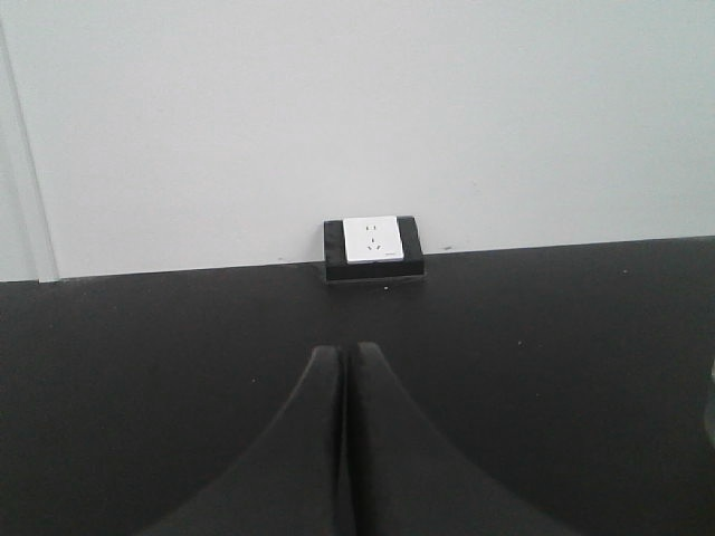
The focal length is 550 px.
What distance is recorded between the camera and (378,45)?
79.0 centimetres

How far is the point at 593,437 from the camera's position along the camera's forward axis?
1.526 ft

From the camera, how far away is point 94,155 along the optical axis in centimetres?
81.3

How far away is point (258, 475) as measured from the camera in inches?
2.75

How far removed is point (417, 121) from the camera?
0.832 metres

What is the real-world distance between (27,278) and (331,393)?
3.011 ft

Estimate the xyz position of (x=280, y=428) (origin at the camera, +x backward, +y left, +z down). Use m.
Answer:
(-0.082, 0.010, 0.028)

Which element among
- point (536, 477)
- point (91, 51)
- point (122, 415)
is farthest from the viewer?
point (91, 51)

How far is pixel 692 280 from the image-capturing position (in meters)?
0.760

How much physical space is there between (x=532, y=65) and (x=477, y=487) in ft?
2.766

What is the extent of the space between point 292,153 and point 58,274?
1.351 feet

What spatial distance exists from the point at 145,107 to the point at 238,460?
804 mm

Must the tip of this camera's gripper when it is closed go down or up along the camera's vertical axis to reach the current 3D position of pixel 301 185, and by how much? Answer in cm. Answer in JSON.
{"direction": "up", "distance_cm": 11.9}

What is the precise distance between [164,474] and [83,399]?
159 mm

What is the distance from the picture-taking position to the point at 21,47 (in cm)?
75.3

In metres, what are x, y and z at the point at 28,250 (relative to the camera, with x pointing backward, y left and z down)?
(-0.850, 0.487, 0.012)

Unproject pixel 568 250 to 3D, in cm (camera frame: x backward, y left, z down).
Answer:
(-89.1, -35.7, 1.2)

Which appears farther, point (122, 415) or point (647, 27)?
point (647, 27)

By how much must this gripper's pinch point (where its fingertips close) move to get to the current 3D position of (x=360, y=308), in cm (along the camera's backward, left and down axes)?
(-59.6, -1.8, 5.6)

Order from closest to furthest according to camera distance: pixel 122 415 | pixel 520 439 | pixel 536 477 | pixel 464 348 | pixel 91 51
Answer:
pixel 536 477
pixel 520 439
pixel 122 415
pixel 464 348
pixel 91 51

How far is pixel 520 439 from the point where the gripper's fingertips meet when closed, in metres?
0.398

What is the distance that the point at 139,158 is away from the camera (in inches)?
32.29

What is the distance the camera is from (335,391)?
9.3cm

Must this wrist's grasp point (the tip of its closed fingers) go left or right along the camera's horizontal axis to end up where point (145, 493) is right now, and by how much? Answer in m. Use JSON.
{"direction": "left", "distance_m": 0.154}

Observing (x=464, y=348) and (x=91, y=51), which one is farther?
(x=91, y=51)

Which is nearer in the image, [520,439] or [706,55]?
[520,439]

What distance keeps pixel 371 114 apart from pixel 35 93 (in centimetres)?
47.6
